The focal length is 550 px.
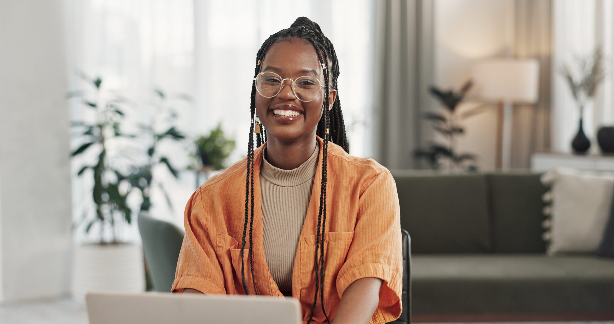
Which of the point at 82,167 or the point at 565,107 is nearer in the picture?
the point at 82,167

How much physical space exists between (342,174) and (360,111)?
117 inches

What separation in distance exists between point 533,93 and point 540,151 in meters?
0.54

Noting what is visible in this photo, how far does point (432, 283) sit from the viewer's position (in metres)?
2.17

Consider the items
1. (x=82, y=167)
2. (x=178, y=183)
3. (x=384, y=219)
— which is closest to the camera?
(x=384, y=219)

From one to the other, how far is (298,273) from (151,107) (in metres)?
2.60

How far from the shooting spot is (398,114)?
4.15 meters

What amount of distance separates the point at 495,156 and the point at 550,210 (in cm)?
210

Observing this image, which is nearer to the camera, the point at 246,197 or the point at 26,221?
the point at 246,197

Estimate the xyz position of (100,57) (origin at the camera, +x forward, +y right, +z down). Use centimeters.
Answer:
(335, -127, -64)

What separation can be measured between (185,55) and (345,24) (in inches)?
47.7

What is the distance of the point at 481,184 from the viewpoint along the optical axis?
2.68m

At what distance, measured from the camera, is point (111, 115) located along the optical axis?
3141 mm

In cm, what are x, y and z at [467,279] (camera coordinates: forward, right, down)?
(219, 65, 47)

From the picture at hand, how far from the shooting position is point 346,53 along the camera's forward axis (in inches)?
159

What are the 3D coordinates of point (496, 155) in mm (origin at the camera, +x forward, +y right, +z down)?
(4582, 1592, -51)

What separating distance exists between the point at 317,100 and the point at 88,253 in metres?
2.17

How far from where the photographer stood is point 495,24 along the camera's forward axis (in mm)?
4516

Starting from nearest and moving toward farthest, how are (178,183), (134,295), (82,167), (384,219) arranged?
(134,295)
(384,219)
(82,167)
(178,183)

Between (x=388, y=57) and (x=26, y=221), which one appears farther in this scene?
(x=388, y=57)

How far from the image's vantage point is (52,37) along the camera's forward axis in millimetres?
2992

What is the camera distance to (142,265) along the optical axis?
3094 mm

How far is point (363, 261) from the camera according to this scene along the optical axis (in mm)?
1052
